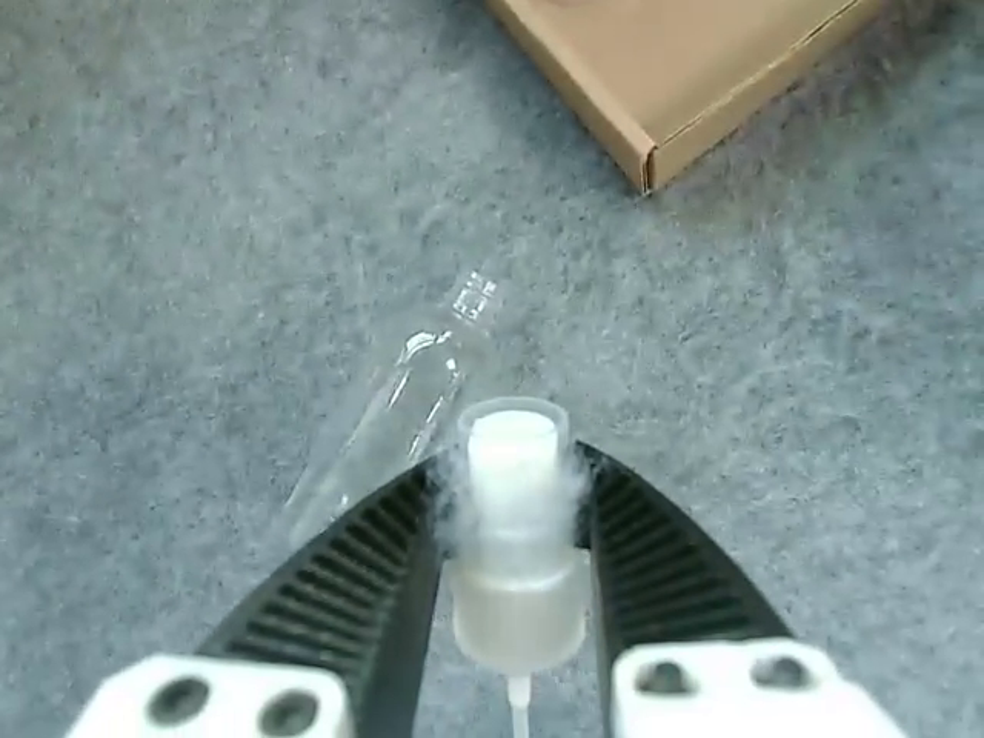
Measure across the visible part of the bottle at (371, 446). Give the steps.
True size ≈ 12.7 cm
Endpoints: (298, 546), (492, 282)
Apparent size = sqrt((492 - 298)^2 + (546 - 282)^2) = 328 px
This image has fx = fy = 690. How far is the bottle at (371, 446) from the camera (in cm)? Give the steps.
Depth = focal length * true size / apparent size = 690 * 12.7 / 328 = 26.7 cm
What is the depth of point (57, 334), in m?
0.297
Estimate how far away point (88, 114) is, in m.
0.297
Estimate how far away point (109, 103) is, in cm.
29.5
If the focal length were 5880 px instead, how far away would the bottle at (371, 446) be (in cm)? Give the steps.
Depth = focal length * true size / apparent size = 5880 * 12.7 / 328 = 227.7 cm
